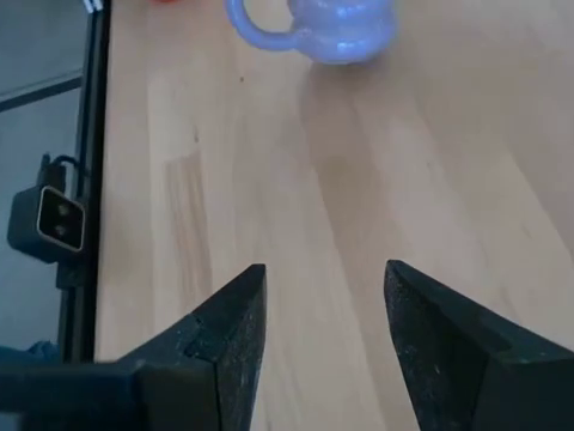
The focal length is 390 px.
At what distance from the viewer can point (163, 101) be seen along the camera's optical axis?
15.29 inches

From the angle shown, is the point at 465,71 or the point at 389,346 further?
the point at 465,71

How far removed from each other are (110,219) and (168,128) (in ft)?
0.33

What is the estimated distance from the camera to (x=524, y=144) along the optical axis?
285 mm

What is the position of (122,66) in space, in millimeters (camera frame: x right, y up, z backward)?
(-183, 166, -432)

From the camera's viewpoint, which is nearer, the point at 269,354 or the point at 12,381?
the point at 12,381

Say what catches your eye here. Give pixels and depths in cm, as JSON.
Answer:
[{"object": "lilac mug", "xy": [318, 24], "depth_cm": 28.6}]

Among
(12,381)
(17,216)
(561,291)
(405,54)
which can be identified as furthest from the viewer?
(405,54)

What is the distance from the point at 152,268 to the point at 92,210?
88 millimetres

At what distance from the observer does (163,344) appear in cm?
6.3

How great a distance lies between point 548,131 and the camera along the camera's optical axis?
0.938 ft

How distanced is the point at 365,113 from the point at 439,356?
281mm

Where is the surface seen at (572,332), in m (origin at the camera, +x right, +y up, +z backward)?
(0.168, -0.069, -0.225)

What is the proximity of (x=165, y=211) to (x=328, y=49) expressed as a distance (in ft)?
0.60

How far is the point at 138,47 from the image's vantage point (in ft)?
1.45

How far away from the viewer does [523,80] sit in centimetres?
31.1

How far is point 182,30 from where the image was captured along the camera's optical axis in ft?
1.43

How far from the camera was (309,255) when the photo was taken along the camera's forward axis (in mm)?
281
